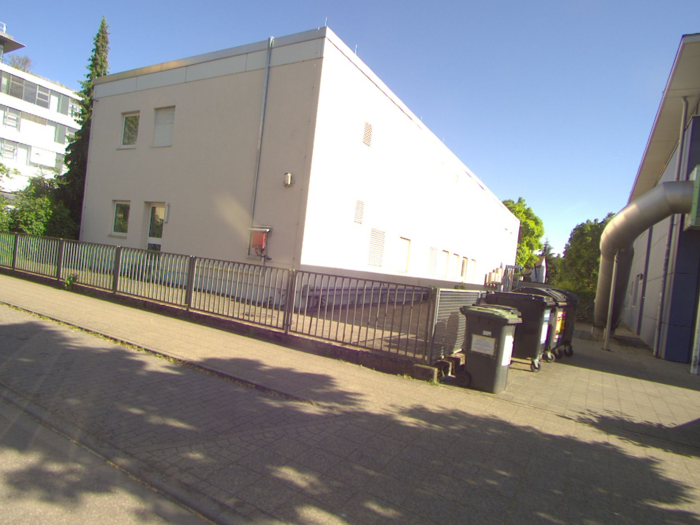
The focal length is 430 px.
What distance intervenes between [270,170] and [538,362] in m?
9.83

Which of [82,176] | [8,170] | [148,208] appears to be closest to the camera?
[148,208]

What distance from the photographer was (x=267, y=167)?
14.1m

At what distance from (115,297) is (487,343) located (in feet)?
26.4

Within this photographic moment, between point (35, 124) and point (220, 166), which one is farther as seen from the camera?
point (35, 124)

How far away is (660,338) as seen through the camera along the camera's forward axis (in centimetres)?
1183

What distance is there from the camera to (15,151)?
45.4m

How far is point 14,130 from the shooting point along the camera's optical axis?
45311 millimetres

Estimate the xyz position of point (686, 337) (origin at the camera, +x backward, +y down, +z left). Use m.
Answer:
(-11.01, 1.79, -8.37)

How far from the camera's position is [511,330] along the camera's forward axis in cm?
587

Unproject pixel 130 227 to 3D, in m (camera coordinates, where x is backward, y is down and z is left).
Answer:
(-17.56, -1.40, 9.07)

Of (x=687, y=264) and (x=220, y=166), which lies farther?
(x=220, y=166)

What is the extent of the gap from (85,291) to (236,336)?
5133mm

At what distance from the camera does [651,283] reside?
1596cm

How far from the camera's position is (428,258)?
2314 cm

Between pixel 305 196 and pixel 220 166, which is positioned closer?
pixel 305 196

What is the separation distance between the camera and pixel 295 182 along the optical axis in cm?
1347

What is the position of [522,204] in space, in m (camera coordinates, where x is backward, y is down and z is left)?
(-61.30, -7.74, -23.93)

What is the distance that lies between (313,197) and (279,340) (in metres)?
7.05

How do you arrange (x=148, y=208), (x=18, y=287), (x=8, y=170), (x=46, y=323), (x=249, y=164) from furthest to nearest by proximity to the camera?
(x=8, y=170) > (x=148, y=208) > (x=249, y=164) > (x=18, y=287) > (x=46, y=323)

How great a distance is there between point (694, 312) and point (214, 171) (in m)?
14.7

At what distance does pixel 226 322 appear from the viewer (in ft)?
25.7

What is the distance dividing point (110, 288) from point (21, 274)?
4149 mm
